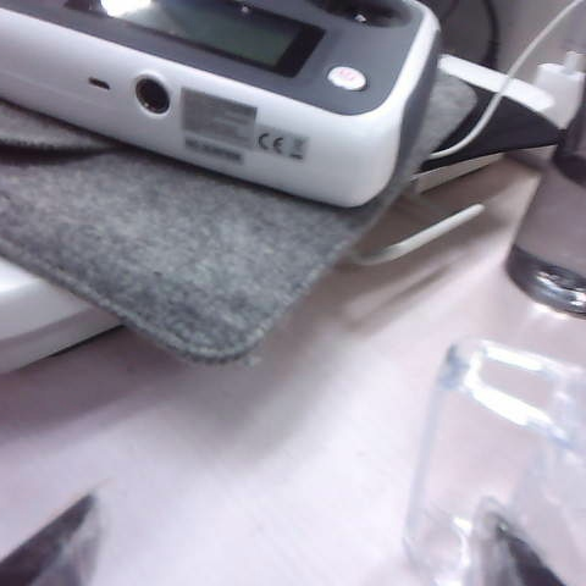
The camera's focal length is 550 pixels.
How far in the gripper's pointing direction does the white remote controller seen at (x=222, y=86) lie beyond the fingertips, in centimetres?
13.0 cm
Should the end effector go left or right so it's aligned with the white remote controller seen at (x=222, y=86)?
left
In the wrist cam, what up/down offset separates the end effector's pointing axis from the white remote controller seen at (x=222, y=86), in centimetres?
5.0 cm up
